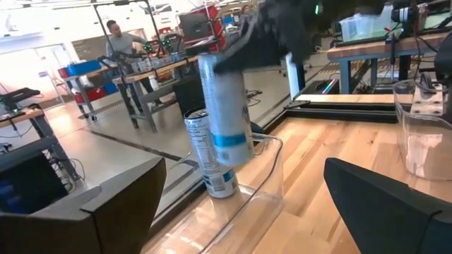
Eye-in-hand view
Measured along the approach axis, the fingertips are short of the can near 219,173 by 23.9 cm.
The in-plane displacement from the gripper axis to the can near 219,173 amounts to 2.5 cm left and 14.7 cm down.
